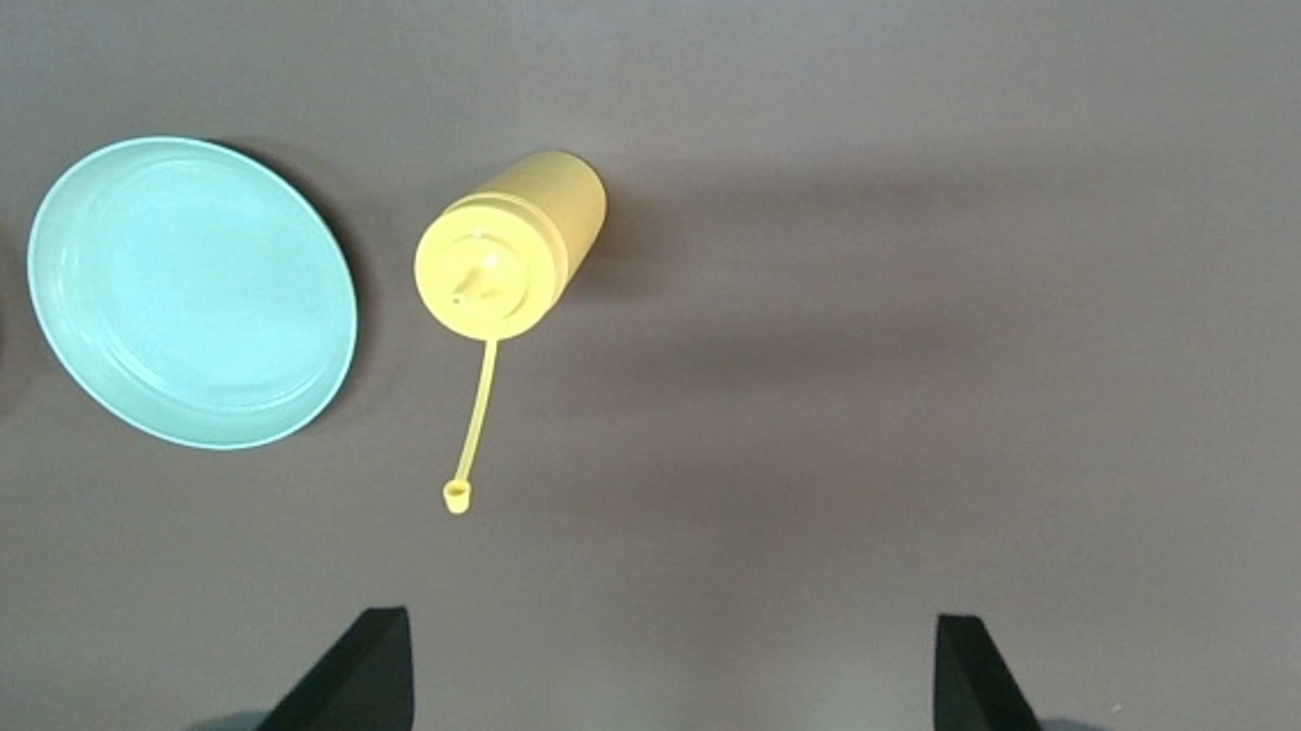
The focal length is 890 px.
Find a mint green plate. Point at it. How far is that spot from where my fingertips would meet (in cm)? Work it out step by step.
Where the fingertips would meet: pixel (682, 633), depth ~ 16.4 cm
Mint green plate: pixel (191, 283), depth ~ 55.7 cm
Forward = object depth - fingertip depth = 55.7 - 16.4 = 39.3 cm
Right of the fingertips ~ -33.6 cm
Down from the fingertips ~ -7.6 cm
Distance = sqrt(forward**2 + right**2 + down**2) = sqrt(39.3**2 + (-33.6)**2 + (-7.6)**2) = 52.3 cm
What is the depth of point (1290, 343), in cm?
56.2
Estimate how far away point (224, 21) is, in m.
0.515
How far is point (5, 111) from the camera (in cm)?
53.3
